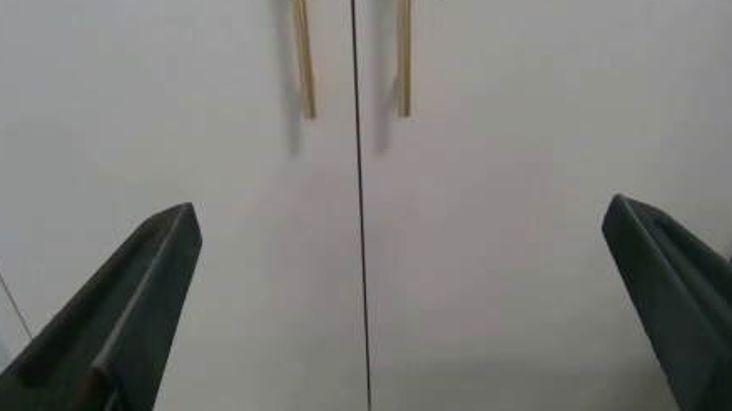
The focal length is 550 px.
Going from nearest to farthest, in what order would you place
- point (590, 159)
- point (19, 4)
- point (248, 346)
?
point (19, 4) < point (590, 159) < point (248, 346)

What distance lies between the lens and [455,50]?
0.477 m

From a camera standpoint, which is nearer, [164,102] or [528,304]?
[164,102]

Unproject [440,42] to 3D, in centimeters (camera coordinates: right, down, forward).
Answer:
(6.3, -13.7, 47.3)

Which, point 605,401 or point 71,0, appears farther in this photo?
point 605,401

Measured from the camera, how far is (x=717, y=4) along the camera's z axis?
1.527ft

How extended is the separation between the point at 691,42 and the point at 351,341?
1.534ft

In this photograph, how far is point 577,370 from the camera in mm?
702

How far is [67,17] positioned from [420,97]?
299 mm

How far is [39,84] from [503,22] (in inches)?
15.75

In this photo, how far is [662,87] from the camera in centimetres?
50.2

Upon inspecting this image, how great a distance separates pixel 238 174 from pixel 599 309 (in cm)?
44.8

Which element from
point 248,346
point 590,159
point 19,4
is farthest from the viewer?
point 248,346

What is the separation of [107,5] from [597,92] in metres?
0.425

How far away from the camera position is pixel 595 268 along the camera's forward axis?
610 millimetres

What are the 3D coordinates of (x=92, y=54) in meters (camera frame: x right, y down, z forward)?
(-0.229, -0.126, 0.463)

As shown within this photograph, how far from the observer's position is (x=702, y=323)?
0.298 ft

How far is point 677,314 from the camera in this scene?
9.9 cm

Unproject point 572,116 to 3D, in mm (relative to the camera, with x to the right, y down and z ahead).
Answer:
(192, -82, 513)

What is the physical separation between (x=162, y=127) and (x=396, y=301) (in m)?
0.313

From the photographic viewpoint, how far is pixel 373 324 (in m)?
0.646

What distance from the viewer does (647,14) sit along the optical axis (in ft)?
1.533

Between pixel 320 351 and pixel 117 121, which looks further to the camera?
pixel 320 351
